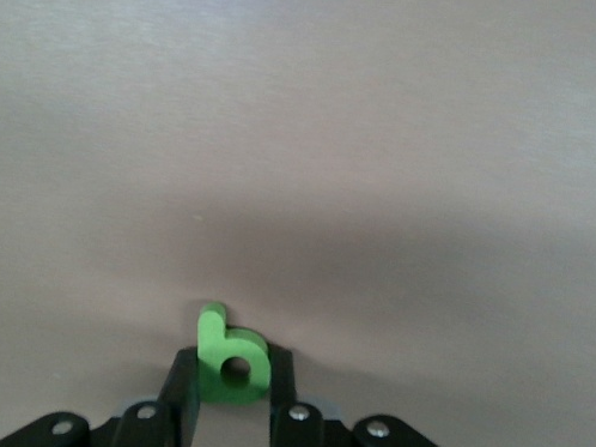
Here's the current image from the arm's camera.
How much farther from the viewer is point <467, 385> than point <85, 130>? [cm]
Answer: ~2.3 cm
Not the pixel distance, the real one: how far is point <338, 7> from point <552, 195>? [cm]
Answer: ~9.3 cm
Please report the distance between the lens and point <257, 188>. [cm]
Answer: ~15.3 cm
